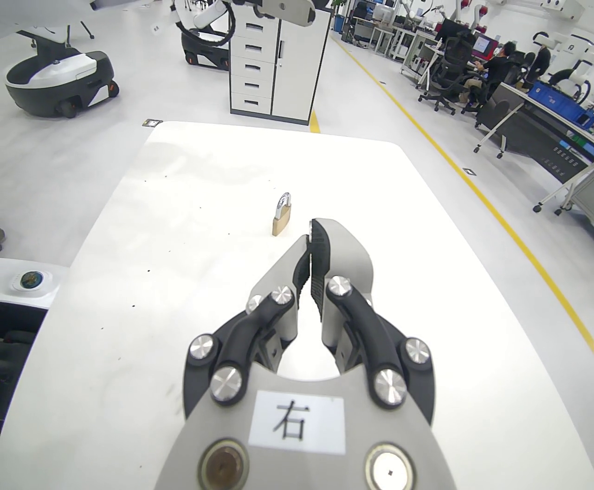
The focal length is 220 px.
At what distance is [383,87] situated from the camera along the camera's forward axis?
368.4 centimetres

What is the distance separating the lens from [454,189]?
1.941 meters

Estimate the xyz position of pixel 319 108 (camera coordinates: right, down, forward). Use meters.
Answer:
(0.161, -1.456, 2.613)

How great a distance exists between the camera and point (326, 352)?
0.233 metres

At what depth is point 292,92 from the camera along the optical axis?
2.015 metres

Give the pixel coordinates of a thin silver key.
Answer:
[310, 226]

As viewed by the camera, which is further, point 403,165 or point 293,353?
point 403,165

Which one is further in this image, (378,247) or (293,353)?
(378,247)

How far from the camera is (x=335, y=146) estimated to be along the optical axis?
0.538 m

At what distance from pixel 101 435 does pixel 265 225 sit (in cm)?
28.1

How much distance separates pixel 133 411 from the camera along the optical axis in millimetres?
170

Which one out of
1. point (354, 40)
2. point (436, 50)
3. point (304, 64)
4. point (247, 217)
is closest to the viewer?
point (247, 217)

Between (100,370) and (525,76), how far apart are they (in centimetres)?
501.3

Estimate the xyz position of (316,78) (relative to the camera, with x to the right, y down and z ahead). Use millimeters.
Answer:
(93, -1356, 1937)

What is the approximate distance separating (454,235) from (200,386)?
450mm

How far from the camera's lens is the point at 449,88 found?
135.73 inches

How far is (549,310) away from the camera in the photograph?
1.227m

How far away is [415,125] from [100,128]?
10.907 feet
